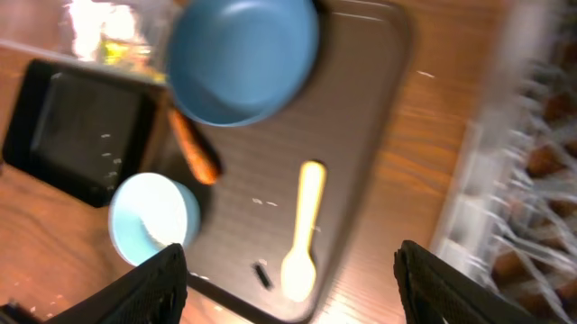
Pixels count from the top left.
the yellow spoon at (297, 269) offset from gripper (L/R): Right: 1.3cm.
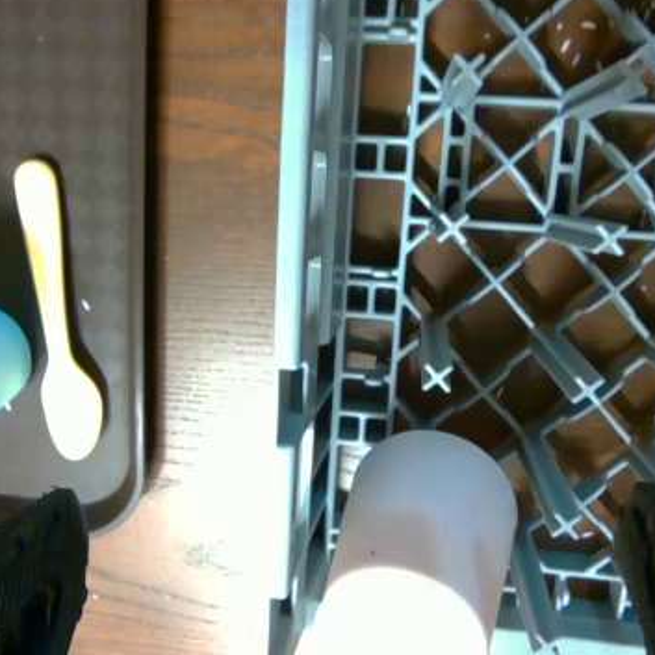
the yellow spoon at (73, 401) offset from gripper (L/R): Left: 14.8cm.
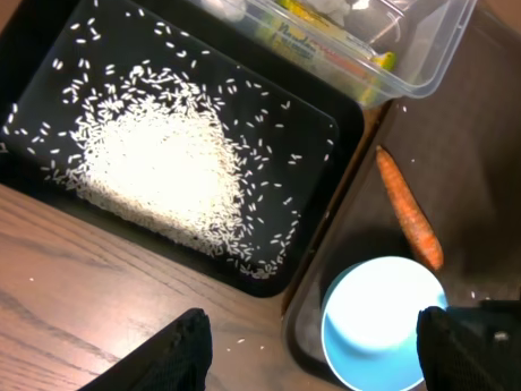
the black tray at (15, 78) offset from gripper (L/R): Left: 22.6cm.
